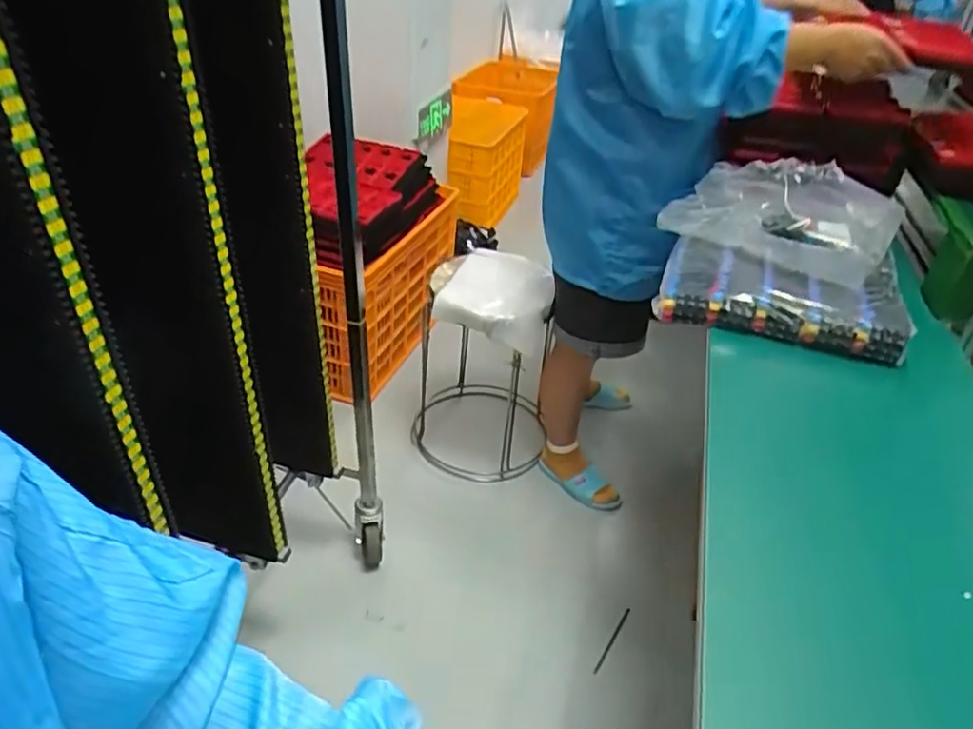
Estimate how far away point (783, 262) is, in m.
0.83
